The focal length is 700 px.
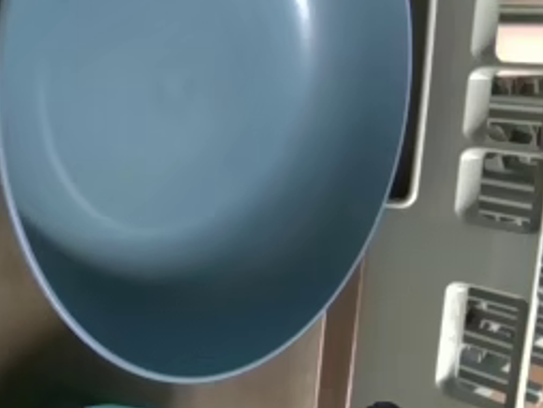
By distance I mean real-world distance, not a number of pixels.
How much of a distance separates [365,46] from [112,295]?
15.3cm

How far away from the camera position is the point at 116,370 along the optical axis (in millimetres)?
277

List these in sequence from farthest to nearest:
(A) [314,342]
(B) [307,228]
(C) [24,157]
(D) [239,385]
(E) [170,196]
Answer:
1. (A) [314,342]
2. (D) [239,385]
3. (B) [307,228]
4. (E) [170,196]
5. (C) [24,157]

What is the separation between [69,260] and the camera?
23.9 centimetres

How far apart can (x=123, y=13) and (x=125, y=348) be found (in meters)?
0.117

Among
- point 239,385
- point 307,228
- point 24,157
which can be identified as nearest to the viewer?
point 24,157

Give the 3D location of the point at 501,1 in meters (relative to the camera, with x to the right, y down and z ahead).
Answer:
(0.110, -0.098, 0.344)

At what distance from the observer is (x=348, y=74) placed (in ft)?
1.023

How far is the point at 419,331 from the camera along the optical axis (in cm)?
38.4

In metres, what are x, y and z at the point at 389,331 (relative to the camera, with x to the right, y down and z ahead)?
(0.064, 0.071, 0.394)

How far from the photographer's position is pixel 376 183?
314 mm

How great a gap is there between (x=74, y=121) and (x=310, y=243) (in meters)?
0.118

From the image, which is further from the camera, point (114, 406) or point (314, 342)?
point (314, 342)

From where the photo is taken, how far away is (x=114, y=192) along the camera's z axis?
0.844 feet

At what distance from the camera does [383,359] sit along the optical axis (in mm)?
398

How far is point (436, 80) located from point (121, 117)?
0.577 feet

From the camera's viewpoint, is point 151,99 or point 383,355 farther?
point 383,355

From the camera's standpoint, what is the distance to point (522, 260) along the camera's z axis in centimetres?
34.8

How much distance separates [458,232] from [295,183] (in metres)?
0.101

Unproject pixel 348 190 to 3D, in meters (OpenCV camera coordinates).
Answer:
(0.033, -0.006, 0.314)

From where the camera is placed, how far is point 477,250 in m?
0.360

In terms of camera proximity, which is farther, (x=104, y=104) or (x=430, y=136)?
(x=430, y=136)

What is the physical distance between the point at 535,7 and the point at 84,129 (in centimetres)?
22.2
